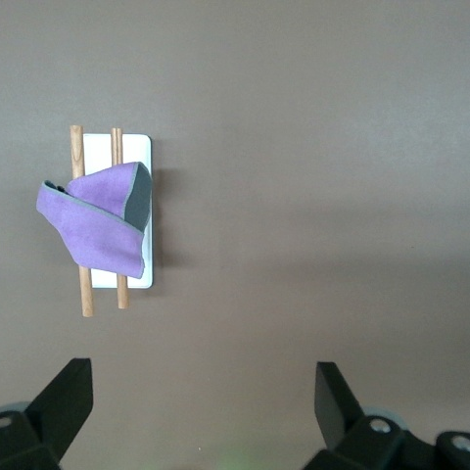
From which side should air be blown at the white base plate at pixel column 135, row 144 to move it away from the photo's middle, right or left?
Answer: right
Pulling the towel at pixel column 101, row 214 toward the side edge of the photo it's closest to: left or right?
Answer: left
